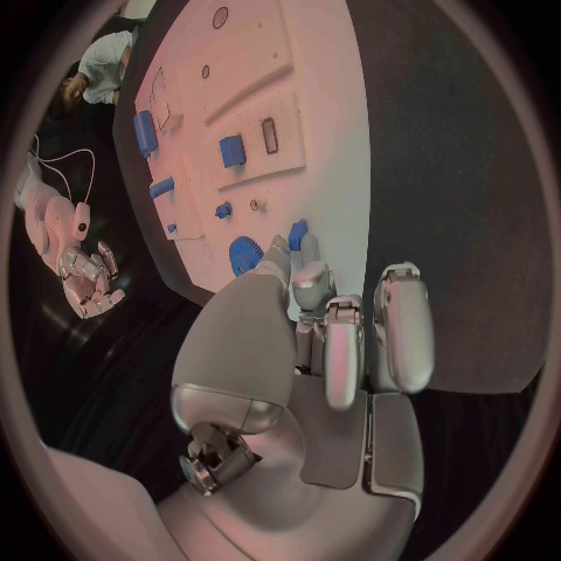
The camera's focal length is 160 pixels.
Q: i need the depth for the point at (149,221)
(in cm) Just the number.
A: 36.2
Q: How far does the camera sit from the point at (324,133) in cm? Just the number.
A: 9.9
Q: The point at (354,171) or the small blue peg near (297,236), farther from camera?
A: small blue peg near (297,236)
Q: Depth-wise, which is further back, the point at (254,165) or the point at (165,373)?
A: point at (165,373)
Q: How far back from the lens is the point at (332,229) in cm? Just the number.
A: 13.9
